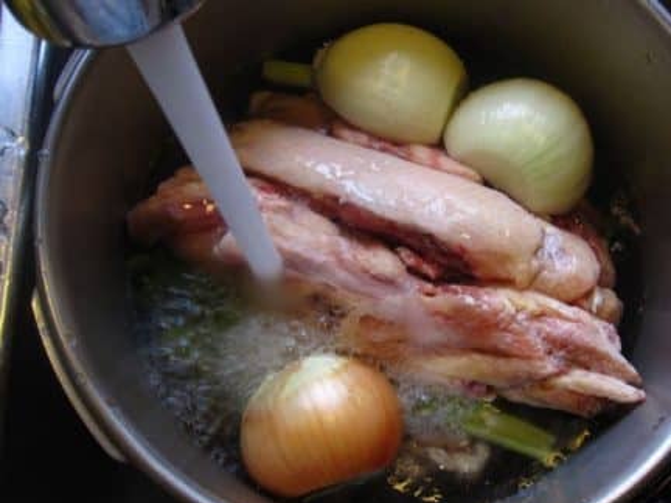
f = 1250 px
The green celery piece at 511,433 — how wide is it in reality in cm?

1.5 cm

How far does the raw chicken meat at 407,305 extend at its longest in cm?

23.5 cm

